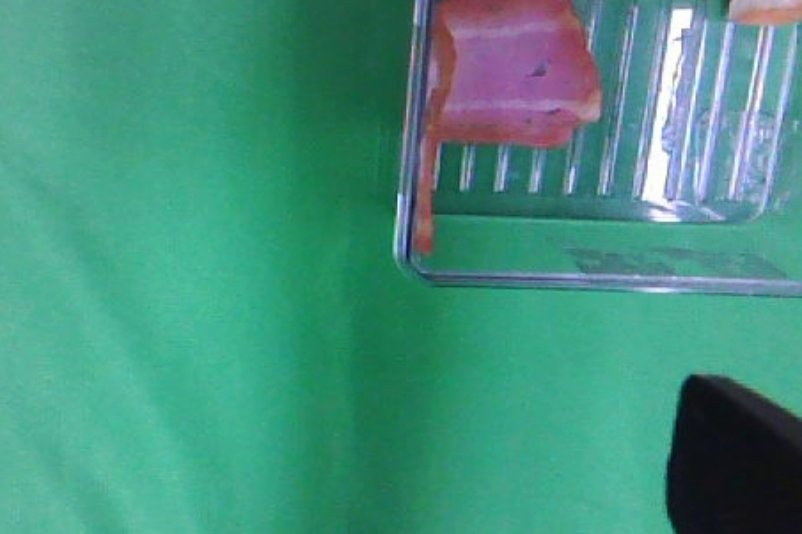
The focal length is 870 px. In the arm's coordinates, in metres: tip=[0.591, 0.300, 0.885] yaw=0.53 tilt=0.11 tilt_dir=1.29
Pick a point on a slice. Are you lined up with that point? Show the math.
Slice: pixel (511, 78)
Where the gripper would land: (268, 174)
Offset right in the image ≈ 0.073 m
Offset up in the image ≈ 0.030 m
Image right, in the arm's axes = (cos(yaw), sin(yaw)) = (cos(0.53), sin(0.53)) = (0.863, 0.506)
Image up, in the arm's axes = (-sin(yaw), cos(yaw)) = (-0.506, 0.863)
Move = offset right × image right + offset up × image up = 0.073 × (0.863, 0.506) + 0.030 × (-0.506, 0.863) = (0.048, 0.063) m
Goal = tip + move = (0.591, 0.300) + (0.048, 0.063) = (0.639, 0.363) m
Distance to move = √(0.048² + 0.063²) = 0.079 m
Lined up (within 0.02 m)? 0.079 ≥ 0.02, so no
